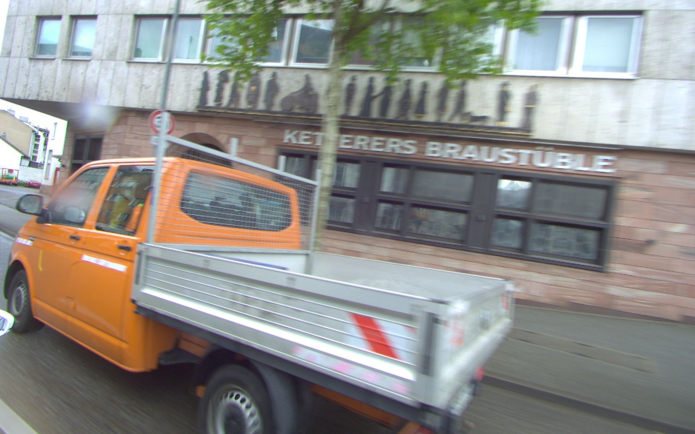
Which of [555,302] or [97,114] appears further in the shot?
[97,114]

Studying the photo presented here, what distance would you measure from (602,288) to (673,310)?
59.0 inches

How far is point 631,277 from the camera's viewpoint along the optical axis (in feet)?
28.0

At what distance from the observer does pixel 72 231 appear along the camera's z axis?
10.7ft

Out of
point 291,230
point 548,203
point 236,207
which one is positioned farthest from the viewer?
point 548,203

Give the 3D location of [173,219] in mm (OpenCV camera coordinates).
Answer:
(-1257, -50, 2564)

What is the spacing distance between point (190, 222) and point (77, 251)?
1429mm

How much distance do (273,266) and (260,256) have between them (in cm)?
23

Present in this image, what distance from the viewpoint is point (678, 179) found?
838 centimetres

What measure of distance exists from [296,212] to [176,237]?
1.18 m

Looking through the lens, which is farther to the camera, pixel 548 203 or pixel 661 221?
pixel 548 203

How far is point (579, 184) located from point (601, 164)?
2.08 feet

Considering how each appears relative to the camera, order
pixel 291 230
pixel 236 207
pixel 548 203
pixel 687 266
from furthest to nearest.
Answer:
pixel 548 203 > pixel 687 266 > pixel 291 230 > pixel 236 207

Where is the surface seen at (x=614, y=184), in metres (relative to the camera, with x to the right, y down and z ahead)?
(6.48, -0.99, 8.72)

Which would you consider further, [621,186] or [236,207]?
[621,186]

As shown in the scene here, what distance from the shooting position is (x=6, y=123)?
7900 centimetres

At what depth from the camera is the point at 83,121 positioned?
50.3 feet

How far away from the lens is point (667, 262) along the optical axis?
8.36m

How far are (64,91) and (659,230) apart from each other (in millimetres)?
19040

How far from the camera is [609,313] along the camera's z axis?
861 centimetres

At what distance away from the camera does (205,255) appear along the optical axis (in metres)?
2.54

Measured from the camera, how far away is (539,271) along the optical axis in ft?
29.7

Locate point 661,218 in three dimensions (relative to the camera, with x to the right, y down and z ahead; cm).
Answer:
(738, -20, 844)
